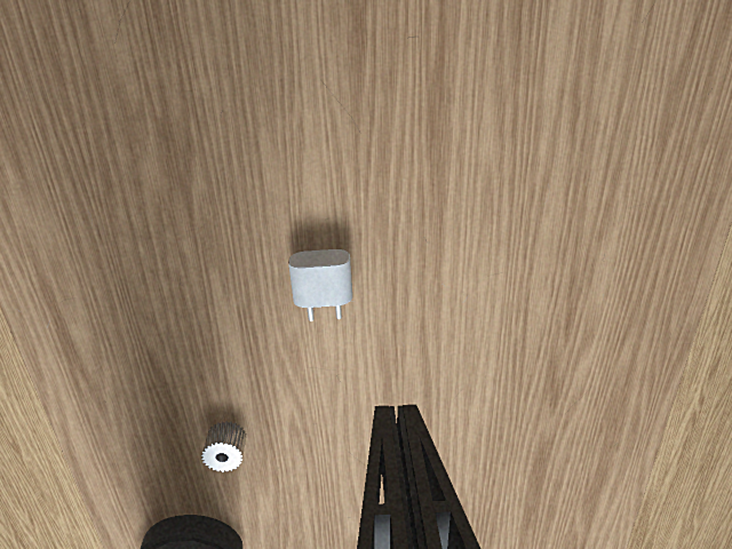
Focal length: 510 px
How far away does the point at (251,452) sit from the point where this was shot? About 42.3 cm.
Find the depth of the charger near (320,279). About 32.5 cm.
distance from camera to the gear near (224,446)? About 38.7 cm.
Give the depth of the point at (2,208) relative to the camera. About 31.5 cm.
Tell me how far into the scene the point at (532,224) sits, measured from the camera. About 34.3 cm.
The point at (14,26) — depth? About 27.1 cm.
